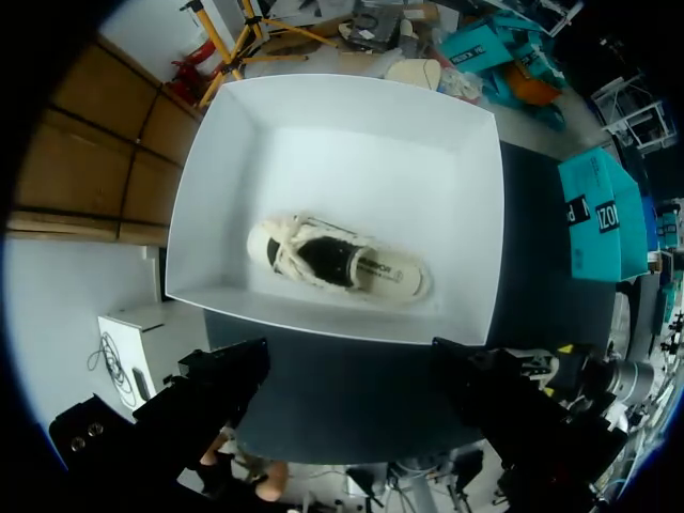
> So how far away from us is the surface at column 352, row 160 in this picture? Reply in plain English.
The surface at column 352, row 160 has a depth from the camera of 340 mm.
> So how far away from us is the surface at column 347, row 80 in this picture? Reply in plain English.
The surface at column 347, row 80 has a depth from the camera of 211 mm.
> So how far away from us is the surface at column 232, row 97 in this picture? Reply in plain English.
The surface at column 232, row 97 has a depth from the camera of 236 mm.
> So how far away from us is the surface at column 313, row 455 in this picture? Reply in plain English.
The surface at column 313, row 455 has a depth from the camera of 347 mm.
